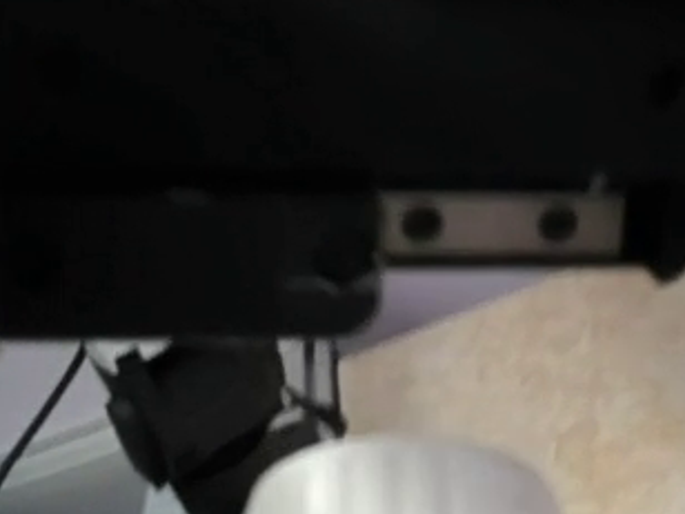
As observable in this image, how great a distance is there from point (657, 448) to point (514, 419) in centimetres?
9.9

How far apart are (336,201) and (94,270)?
3.1 cm

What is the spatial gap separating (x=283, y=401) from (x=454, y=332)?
0.20 meters

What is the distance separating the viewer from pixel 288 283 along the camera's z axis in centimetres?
14.4

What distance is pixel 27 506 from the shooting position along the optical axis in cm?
77.0

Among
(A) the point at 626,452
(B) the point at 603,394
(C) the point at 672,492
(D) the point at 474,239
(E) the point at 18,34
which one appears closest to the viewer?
(E) the point at 18,34

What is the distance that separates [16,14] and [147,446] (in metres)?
0.43

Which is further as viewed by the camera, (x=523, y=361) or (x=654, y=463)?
(x=523, y=361)

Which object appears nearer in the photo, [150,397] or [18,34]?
[18,34]

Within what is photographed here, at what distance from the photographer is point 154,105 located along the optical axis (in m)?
0.14

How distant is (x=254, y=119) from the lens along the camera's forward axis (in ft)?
0.46

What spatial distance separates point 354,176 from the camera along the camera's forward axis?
14.6 cm

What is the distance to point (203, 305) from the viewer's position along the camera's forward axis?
144 millimetres

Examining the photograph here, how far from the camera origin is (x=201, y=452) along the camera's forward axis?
1.842 ft

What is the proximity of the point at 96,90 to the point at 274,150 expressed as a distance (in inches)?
0.93

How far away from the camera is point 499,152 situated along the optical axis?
14.7cm

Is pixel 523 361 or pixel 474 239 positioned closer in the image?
pixel 474 239

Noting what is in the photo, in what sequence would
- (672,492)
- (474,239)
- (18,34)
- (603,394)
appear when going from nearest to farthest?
(18,34)
(474,239)
(672,492)
(603,394)

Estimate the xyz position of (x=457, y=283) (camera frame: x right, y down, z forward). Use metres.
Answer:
(0.081, 0.019, 0.804)

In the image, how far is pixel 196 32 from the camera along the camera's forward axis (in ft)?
0.45

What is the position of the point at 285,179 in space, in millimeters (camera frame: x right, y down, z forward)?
(-7, -10, 145)

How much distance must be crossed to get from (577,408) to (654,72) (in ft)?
1.64

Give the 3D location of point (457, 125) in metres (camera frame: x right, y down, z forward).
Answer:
(0.015, -0.017, 0.145)
